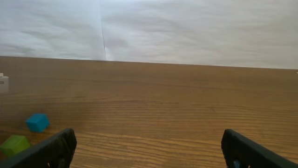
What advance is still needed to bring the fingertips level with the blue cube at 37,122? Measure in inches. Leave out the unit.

6.2

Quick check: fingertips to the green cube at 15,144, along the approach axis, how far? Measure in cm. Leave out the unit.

10.2

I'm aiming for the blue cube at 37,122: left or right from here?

left

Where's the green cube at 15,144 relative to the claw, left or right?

left

